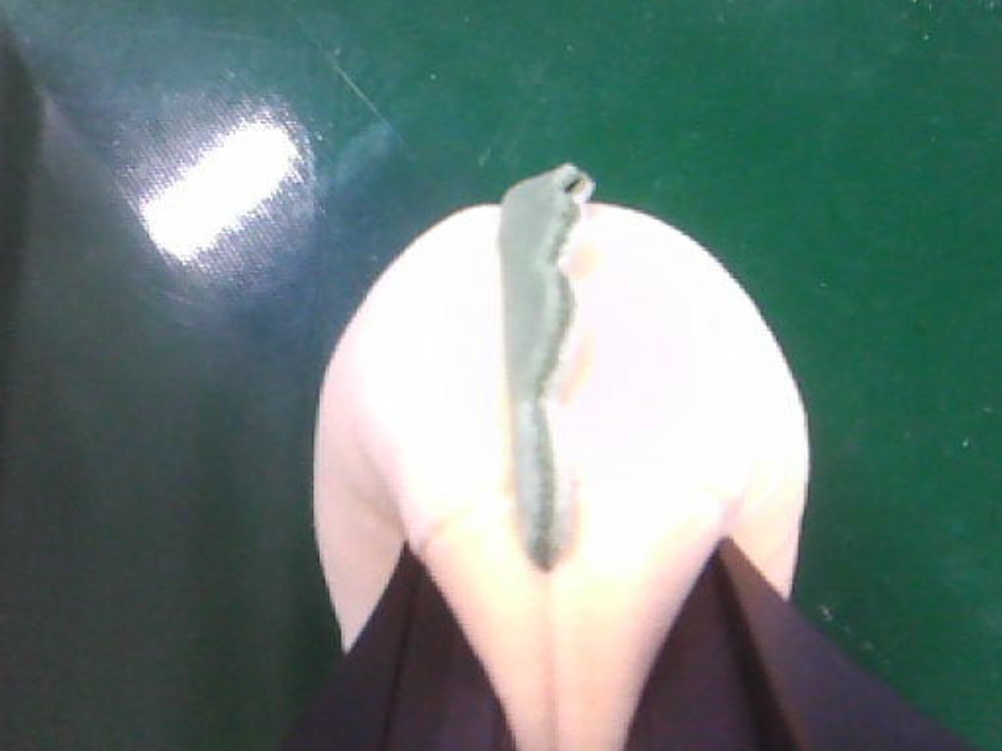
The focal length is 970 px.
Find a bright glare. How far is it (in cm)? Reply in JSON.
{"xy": [248, 165], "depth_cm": 19.5}
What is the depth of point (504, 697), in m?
0.091
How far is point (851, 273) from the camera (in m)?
0.200
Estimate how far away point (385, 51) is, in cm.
20.7
